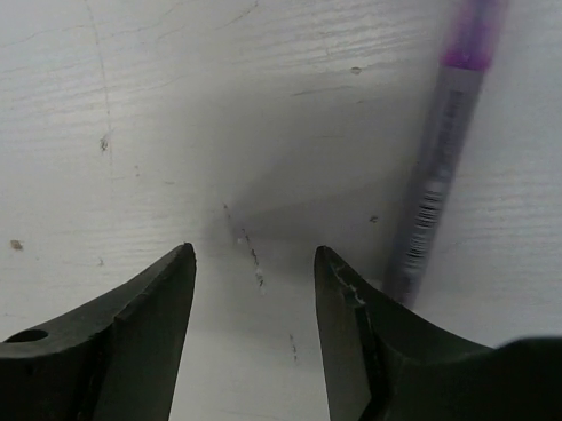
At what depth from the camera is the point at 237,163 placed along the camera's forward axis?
0.475 feet

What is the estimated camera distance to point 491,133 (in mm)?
119

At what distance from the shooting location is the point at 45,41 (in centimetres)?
14.9

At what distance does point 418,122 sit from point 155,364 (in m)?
0.092

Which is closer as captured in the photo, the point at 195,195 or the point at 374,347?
the point at 374,347

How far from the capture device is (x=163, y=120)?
147 mm

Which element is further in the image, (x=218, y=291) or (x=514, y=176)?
(x=218, y=291)

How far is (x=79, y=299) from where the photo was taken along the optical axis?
193 millimetres

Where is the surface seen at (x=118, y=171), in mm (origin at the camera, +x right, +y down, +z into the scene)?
(-59, -14, 160)

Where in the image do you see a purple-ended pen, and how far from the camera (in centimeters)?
[444,144], 12.2 centimeters

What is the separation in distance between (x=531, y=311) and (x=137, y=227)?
0.443 feet

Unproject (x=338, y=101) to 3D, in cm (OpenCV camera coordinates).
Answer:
(1.6, -3.1, 12.8)

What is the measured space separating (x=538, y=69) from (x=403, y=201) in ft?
0.159

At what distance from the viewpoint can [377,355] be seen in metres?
0.070

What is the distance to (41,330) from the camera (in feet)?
0.266

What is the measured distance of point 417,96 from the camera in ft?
0.398
